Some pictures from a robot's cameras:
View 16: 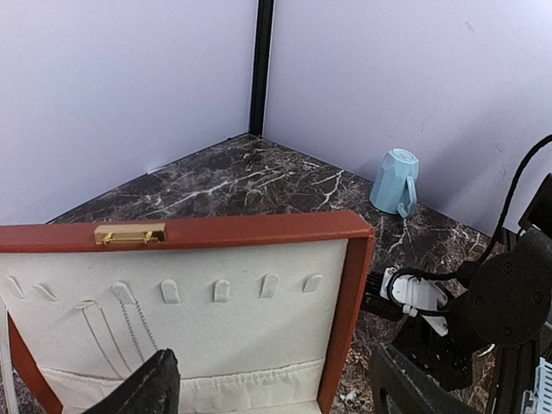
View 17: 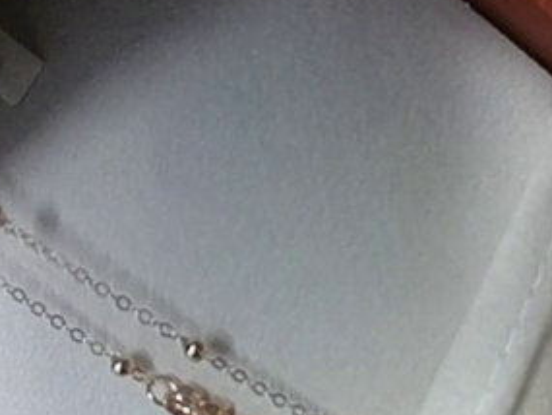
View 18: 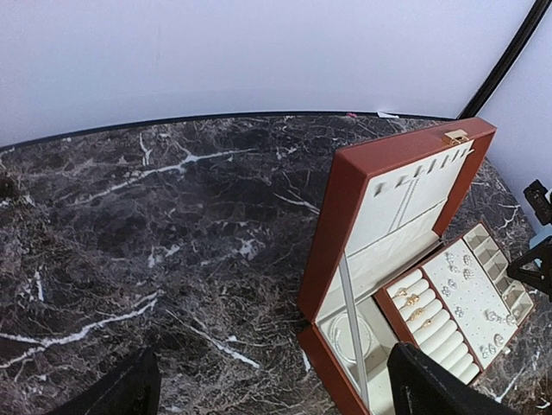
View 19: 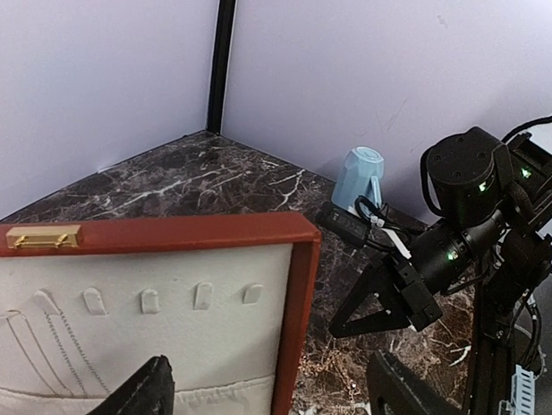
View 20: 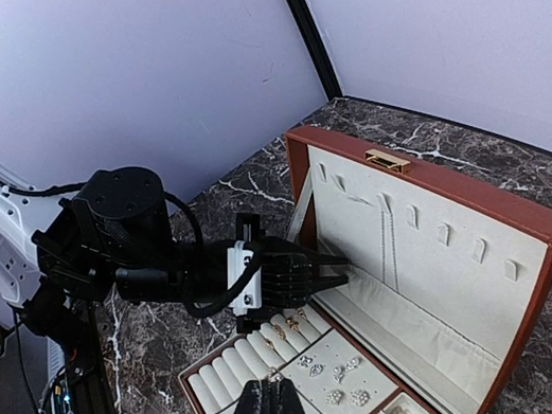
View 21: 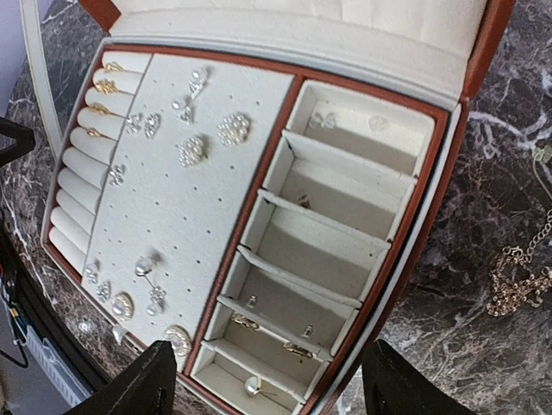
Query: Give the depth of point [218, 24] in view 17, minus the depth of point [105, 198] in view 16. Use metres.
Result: -0.425 m
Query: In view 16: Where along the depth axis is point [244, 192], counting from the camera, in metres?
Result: 0.563 m
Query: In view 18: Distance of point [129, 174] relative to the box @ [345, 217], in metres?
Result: 0.323 m
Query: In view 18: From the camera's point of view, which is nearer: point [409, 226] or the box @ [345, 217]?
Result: The box @ [345, 217]
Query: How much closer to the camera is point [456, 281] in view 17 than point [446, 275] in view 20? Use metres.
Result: 0.127 m
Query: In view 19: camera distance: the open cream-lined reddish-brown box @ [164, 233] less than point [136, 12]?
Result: Yes
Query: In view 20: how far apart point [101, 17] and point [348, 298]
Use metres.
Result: 0.649 m
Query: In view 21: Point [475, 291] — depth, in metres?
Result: 0.132 m
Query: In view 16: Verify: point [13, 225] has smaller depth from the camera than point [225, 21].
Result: Yes
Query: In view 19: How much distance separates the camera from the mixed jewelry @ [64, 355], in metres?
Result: 0.128 m
